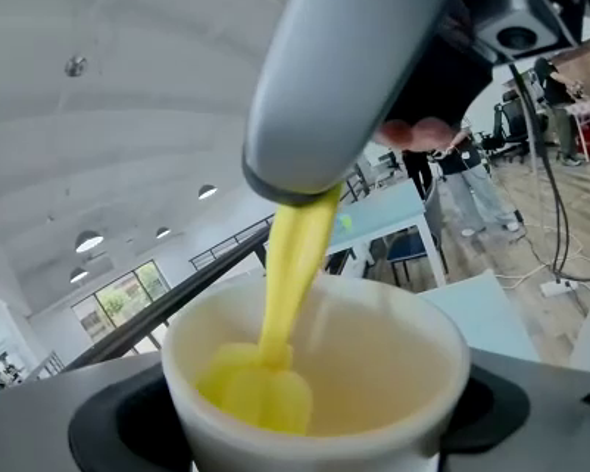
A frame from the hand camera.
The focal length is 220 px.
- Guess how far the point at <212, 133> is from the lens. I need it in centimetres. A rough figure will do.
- It's about 490cm away.
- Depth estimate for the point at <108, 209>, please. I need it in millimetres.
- That's 4611mm.
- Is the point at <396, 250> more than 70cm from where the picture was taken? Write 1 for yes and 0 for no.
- 1
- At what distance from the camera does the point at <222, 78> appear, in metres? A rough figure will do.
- Roughly 3.33m.
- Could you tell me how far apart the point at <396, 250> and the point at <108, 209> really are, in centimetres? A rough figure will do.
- approx 625cm
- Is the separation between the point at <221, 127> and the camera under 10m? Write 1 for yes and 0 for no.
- 1
